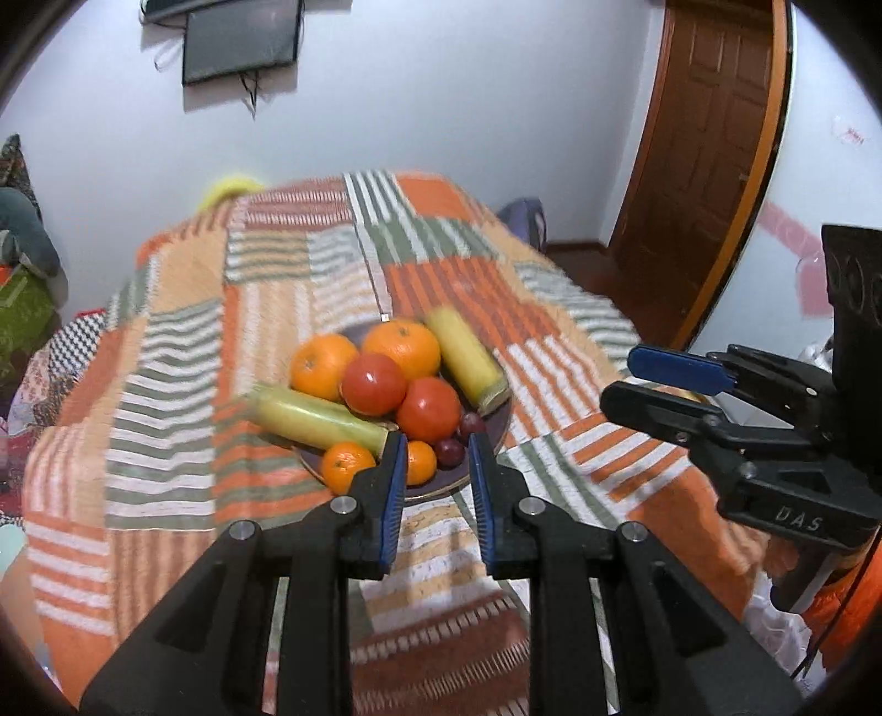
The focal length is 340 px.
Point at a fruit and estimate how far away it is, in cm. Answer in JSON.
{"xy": [375, 384], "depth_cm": 22.6}
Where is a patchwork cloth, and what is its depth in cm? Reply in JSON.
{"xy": [418, 244], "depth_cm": 47.0}
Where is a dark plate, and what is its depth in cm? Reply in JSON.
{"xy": [445, 481], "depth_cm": 23.0}
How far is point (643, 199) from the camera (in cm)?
165.7
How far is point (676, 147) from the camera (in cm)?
130.8
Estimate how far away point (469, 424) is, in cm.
25.0
